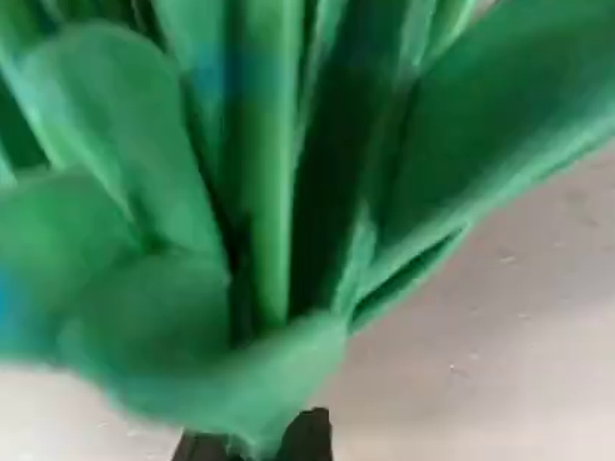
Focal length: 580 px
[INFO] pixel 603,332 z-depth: 23.1 cm
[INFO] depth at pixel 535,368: 24.2 cm
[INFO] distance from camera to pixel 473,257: 21.2 cm
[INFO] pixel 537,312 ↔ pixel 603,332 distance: 3.2 cm
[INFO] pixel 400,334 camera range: 23.1 cm
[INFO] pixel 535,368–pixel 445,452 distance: 6.4 cm
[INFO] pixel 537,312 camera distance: 22.6 cm
